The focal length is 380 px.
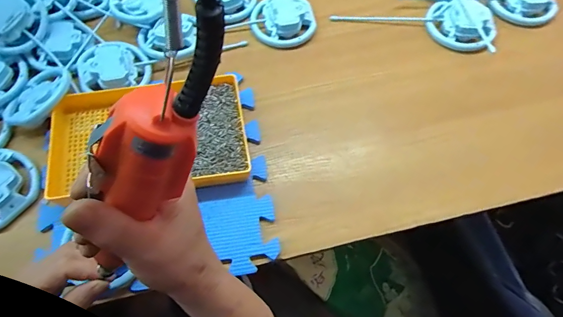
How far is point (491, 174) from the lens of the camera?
540 mm

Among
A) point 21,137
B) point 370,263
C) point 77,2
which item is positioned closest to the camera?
point 21,137

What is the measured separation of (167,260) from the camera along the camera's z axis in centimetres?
22.6

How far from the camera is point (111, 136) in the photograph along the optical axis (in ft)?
0.551

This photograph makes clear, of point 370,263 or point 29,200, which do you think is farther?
point 370,263

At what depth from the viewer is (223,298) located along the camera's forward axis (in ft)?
0.863

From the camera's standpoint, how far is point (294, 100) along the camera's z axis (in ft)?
1.881

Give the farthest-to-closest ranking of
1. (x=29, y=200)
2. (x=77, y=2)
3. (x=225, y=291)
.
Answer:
1. (x=77, y=2)
2. (x=29, y=200)
3. (x=225, y=291)

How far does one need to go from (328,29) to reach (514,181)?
34.3 cm

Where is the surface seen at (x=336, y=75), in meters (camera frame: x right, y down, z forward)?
(0.082, -0.127, 0.592)

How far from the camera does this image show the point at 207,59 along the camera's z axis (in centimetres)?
14.1

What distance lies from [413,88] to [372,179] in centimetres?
17.0

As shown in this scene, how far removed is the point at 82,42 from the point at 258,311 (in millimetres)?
495

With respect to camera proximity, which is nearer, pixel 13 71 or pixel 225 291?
pixel 225 291

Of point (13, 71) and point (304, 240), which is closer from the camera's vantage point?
point (304, 240)

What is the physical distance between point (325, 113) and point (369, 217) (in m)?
0.162

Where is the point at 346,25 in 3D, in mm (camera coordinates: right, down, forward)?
(104, -216, 635)

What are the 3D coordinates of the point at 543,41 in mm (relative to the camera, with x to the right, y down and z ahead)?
(410, -185, 640)

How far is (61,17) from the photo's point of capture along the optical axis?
0.570m

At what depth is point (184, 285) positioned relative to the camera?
24.0 centimetres

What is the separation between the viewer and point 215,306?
261 mm

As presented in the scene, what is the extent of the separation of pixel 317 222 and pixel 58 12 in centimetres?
49.7

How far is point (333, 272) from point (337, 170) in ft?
1.330
